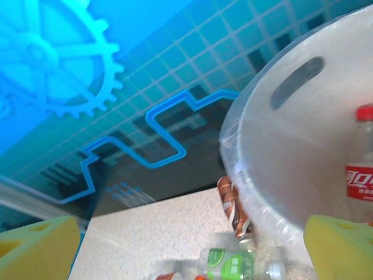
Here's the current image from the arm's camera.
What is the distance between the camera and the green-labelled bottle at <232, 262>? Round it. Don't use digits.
forty-two centimetres
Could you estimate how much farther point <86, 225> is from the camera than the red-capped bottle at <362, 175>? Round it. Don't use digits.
sixty-four centimetres
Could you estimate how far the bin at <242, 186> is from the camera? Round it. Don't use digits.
twenty-one centimetres
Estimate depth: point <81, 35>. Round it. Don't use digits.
thirty-five centimetres
